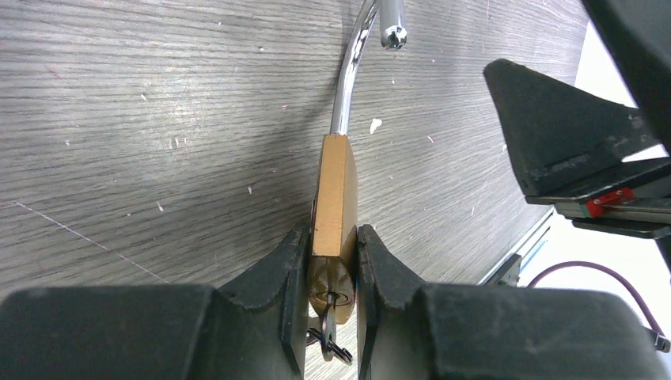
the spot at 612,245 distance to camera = 23 inches
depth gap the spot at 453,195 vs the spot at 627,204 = 6 inches
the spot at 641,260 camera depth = 22 inches
